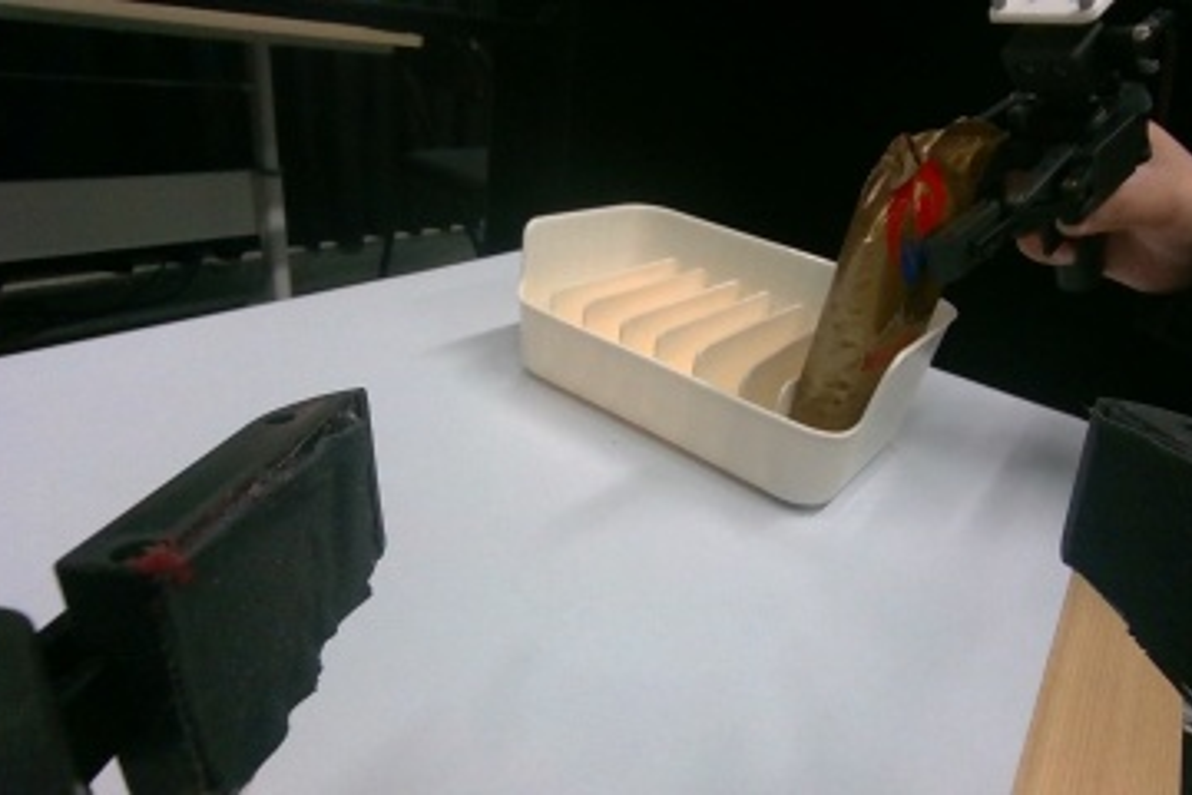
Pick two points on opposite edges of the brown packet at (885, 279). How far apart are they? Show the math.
True size: about 16.1 cm
Edges: (826, 428), (947, 127)
Size in the image = sqrt((947 - 826)^2 + (428 - 127)^2) = 324 px
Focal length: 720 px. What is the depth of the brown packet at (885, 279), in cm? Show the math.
Depth = focal length * true size / size in the image = 720 * 16.1 / 324 = 35.8 cm
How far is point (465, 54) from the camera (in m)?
1.59
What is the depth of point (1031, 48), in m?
0.34
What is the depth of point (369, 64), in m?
2.22
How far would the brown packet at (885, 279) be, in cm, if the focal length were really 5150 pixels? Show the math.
Depth = focal length * true size / size in the image = 5150 * 16.1 / 324 = 255.9 cm
